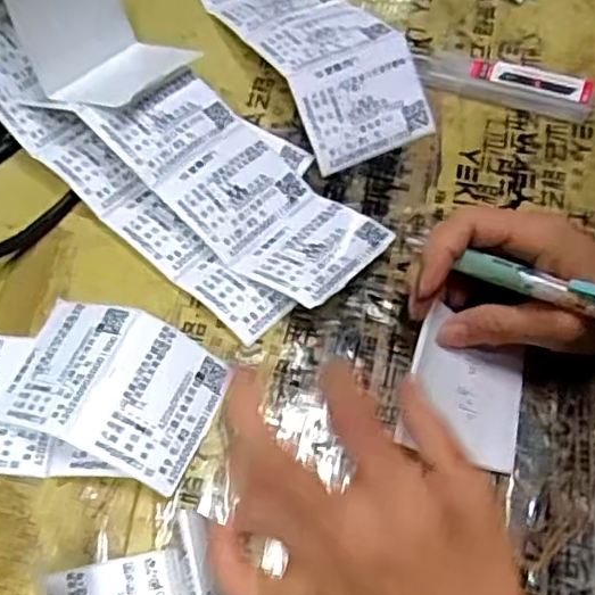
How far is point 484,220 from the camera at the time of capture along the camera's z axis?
349mm

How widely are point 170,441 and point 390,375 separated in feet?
0.413

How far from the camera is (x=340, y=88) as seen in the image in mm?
459

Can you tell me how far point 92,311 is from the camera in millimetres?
372

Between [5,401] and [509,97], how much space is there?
1.222 ft

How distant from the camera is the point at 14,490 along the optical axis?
0.325 meters

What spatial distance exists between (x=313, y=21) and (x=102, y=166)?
0.568 feet

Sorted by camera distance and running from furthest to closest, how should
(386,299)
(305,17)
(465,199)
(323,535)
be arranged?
(305,17) > (465,199) > (386,299) > (323,535)

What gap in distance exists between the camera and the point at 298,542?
22.4 cm

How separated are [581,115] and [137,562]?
39.5cm

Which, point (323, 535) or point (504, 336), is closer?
point (323, 535)

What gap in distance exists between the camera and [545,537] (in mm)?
325

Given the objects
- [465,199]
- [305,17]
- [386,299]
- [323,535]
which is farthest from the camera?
[305,17]

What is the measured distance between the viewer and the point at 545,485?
344 millimetres

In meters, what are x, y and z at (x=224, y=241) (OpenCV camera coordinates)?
(-0.044, -0.029, 0.407)

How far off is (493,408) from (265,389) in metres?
0.122

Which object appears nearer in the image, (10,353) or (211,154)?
(10,353)

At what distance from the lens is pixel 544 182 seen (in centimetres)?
45.7

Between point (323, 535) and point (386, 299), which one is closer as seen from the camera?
point (323, 535)

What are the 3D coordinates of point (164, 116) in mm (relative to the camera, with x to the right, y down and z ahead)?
(-82, -104, 431)

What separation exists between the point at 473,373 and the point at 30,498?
244mm

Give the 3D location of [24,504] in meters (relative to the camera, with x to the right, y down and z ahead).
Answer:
(-0.140, 0.106, 0.322)

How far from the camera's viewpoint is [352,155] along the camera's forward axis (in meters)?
0.459
